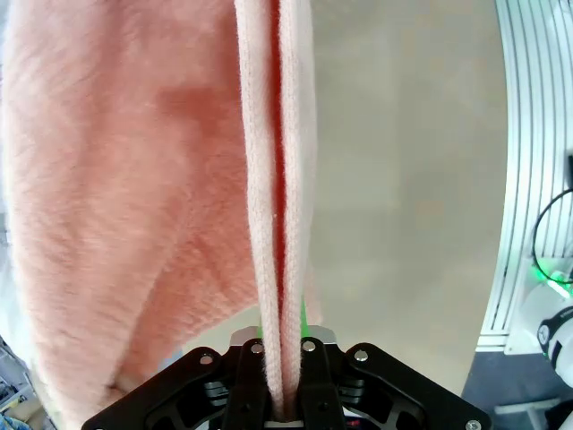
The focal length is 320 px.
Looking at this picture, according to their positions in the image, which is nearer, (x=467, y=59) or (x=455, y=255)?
(x=467, y=59)

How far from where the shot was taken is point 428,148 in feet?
1.44

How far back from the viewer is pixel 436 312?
1.607 ft

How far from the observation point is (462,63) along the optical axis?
395mm

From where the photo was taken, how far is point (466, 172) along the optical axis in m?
0.43

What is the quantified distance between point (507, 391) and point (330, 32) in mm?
1944

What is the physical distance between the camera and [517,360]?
1.29 meters

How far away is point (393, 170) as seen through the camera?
1.514 ft

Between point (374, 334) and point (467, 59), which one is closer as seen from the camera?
point (467, 59)

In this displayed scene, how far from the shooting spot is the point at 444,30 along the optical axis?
0.39m

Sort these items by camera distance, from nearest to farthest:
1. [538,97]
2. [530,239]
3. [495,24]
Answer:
[495,24] → [538,97] → [530,239]

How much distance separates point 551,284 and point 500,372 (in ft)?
4.03

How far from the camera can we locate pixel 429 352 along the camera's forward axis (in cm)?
50.8

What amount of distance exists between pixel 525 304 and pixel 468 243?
0.29m

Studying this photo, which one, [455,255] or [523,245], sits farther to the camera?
[523,245]

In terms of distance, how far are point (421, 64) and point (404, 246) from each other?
0.28m

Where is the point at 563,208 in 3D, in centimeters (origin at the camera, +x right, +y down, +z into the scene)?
(58.3, -2.5, 50.0)

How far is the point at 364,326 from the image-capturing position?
0.53 m

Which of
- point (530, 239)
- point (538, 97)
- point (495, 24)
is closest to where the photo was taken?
point (495, 24)

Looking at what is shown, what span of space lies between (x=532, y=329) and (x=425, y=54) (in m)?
0.58

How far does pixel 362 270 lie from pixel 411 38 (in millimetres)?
373

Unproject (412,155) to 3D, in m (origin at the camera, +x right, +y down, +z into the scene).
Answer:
(0.187, -0.096, 0.449)

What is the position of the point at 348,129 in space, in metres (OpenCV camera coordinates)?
(0.094, -0.135, 0.465)
